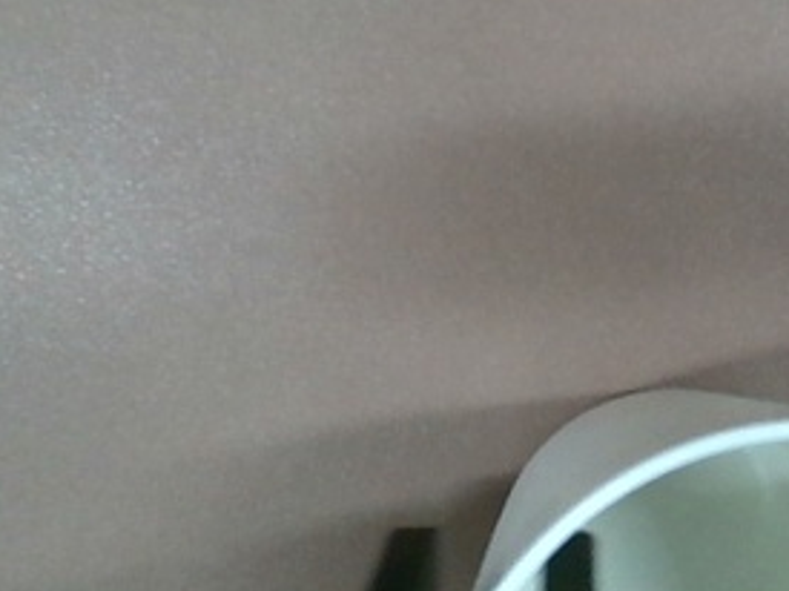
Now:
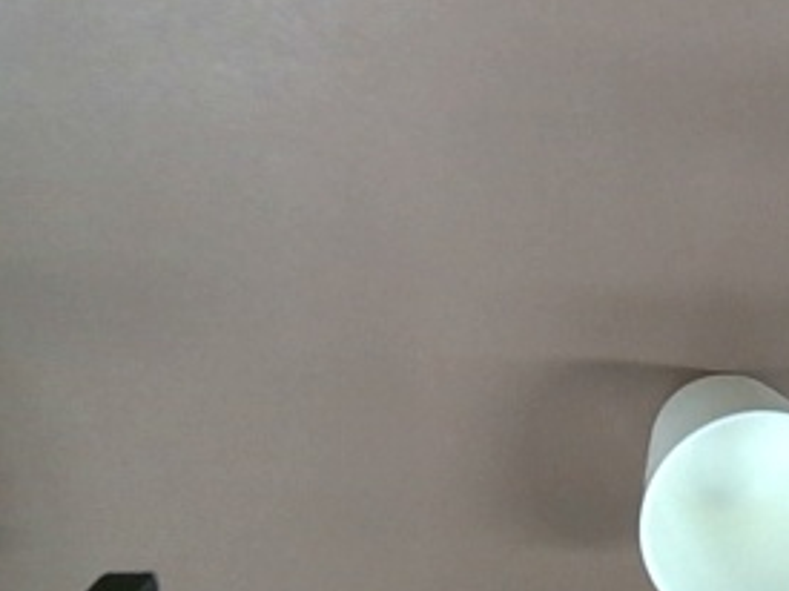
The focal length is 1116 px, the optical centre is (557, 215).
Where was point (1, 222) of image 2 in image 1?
out of view
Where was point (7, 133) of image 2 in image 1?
out of view
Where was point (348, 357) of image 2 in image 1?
out of view
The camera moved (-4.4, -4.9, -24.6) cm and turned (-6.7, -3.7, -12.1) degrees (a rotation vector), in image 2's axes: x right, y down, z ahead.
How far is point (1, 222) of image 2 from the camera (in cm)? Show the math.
Match in image 1: out of view, so can't triangulate
Depth ≈ 43.1 cm
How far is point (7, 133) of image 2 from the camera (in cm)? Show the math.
Match in image 1: out of view, so can't triangulate
Depth ≈ 42.7 cm
